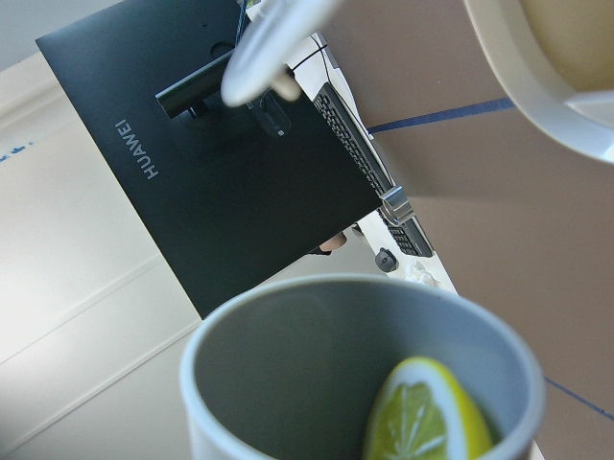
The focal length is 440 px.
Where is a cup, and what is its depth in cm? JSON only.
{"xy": [288, 384], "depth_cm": 14.1}
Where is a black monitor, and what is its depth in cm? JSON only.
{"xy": [221, 182], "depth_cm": 65.8}
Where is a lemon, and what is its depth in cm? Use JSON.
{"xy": [422, 418], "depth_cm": 13.5}
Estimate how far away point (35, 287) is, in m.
2.295
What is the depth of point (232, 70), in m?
0.617
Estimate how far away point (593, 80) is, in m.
0.155
